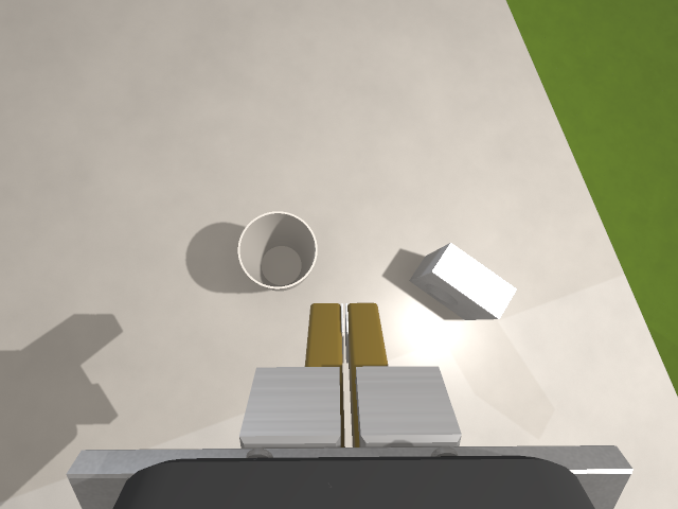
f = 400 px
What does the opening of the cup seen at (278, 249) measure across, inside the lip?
52 millimetres.
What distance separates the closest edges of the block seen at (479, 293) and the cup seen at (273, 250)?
90 millimetres.
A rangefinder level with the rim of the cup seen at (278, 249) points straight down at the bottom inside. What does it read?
76 millimetres.
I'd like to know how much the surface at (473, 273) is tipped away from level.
0°.
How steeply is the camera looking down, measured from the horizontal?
78°.
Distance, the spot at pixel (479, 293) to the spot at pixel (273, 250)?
175 millimetres.
